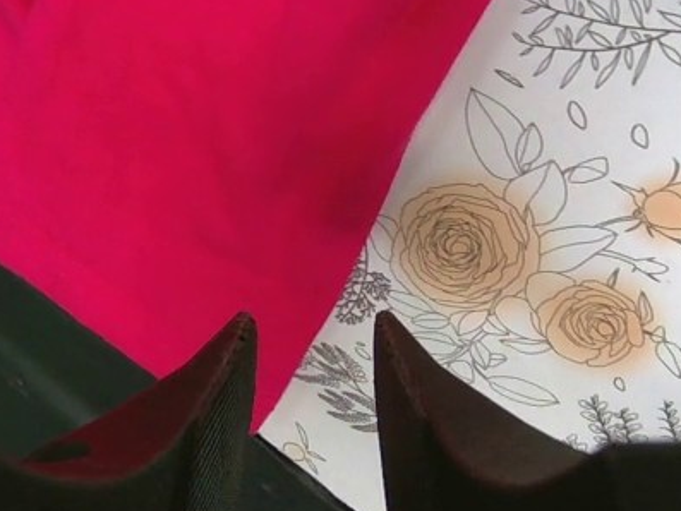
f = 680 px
From the lens, the spot at x=431, y=367 is about 110mm away.
From the lens, the spot at x=570, y=403 is about 201mm away.
From the lens, the spot at x=79, y=309 is about 228mm away.
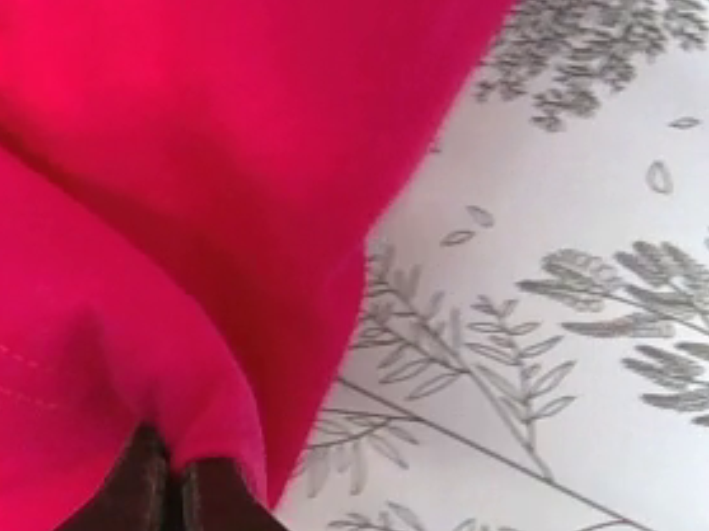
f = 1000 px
From the lens, the spot at x=362, y=473 is about 198mm away.
From the lens, the spot at x=519, y=120 is about 181mm away.
From the lens, the spot at x=626, y=471 is about 190mm away.
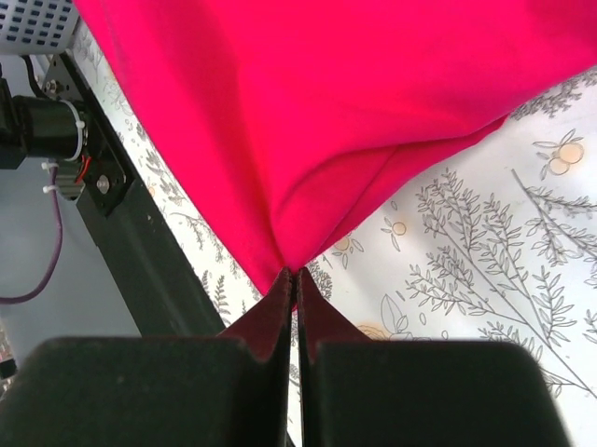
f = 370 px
From the lens, the spot at x=399, y=82 is about 173mm away.
From the lens, the spot at x=33, y=310 is about 553mm away.
From the lens, the spot at x=118, y=142 is about 386mm away.
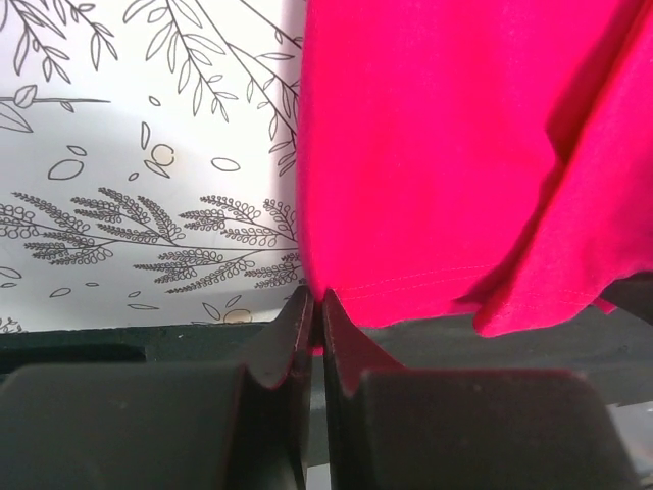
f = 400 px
From the lens, the spot at x=524, y=83 is about 116mm away.
From the lens, the spot at x=89, y=330 is about 132mm away.
From the lens, the spot at x=412, y=232 is about 131mm away.
